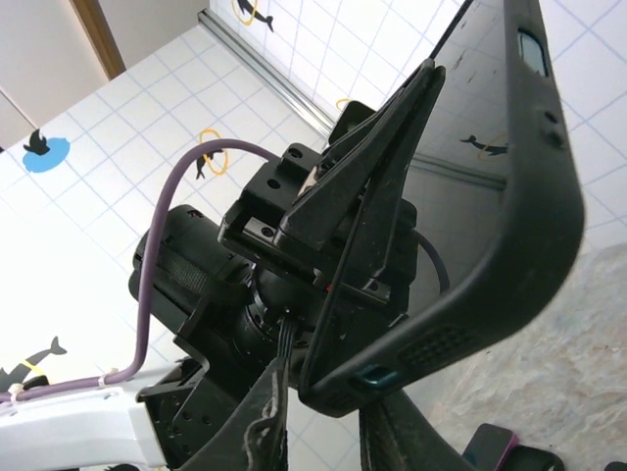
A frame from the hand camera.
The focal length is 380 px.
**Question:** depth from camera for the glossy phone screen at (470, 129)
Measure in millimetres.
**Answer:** I'd estimate 68mm.

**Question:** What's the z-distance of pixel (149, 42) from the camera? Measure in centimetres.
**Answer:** It's 221.5cm away.

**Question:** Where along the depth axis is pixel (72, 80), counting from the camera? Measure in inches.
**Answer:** That's 81.6in.

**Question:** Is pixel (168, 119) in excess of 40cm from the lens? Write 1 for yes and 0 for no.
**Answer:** 1

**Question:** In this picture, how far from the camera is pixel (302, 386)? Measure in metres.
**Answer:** Pixel (302, 386) sits about 0.085m away.

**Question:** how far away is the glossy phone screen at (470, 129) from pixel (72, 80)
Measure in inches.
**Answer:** My estimate is 100.9in.

